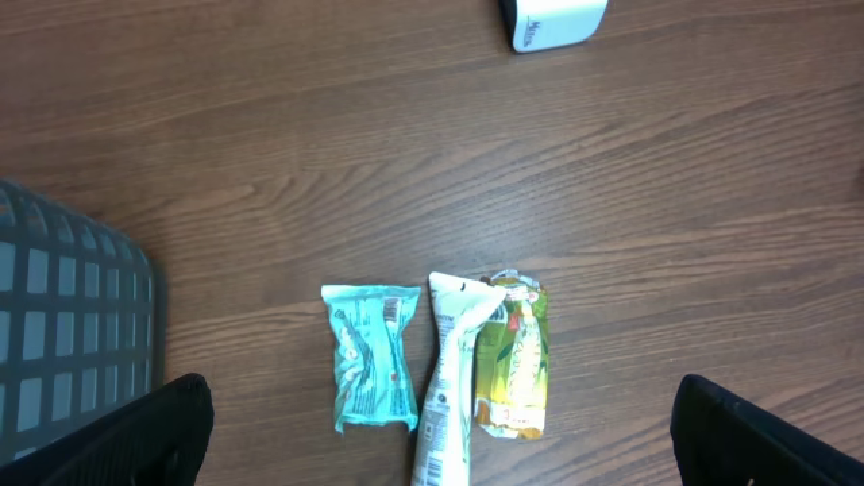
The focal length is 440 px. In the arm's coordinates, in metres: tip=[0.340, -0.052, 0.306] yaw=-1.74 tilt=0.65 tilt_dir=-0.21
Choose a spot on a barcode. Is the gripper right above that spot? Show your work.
Barcode: at (434, 465)
Spot straight below the gripper: (421, 346)
Gap right in the picture ≈ 0.010 m
Gap up in the picture ≈ -0.090 m
Picture right, in the arm's axes = (cos(yaw), sin(yaw)) = (cos(-1.74), sin(-1.74)) = (-0.168, -0.986)
Picture up, in the arm's axes = (-sin(yaw), cos(yaw)) = (0.986, -0.168)
Move = gap right × picture right + gap up × picture up = 0.010 × (-0.168, -0.986) + (-0.090) × (0.986, -0.168) = (-0.090, 0.005) m
Goal = tip + move = (0.340, -0.052) + (-0.090, 0.005) = (0.250, -0.047) m
Length of the move = √((-0.090)² + 0.005²) = 0.090 m
Lined up (within 0.02 m)? 0.090 ≥ 0.02, so no
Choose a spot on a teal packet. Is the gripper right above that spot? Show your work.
Teal packet: at (370, 309)
Spot straight below the gripper: (421, 346)
Gap right in the picture ≈ -0.045 m
Gap up in the picture ≈ 0.032 m
Picture right, in the arm's axes = (cos(yaw), sin(yaw)) = (cos(-1.74), sin(-1.74)) = (-0.168, -0.986)
Picture up, in the arm's axes = (-sin(yaw), cos(yaw)) = (0.986, -0.168)
Move = gap right × picture right + gap up × picture up = -0.045 × (-0.168, -0.986) + 0.032 × (0.986, -0.168) = (0.039, 0.039) m
Goal = tip + move = (0.340, -0.052) + (0.039, 0.039) = (0.379, -0.013) m
Length of the move = √(0.039² + 0.039²) = 0.055 m
Lined up (within 0.02 m)? 0.055 ≥ 0.02, so no
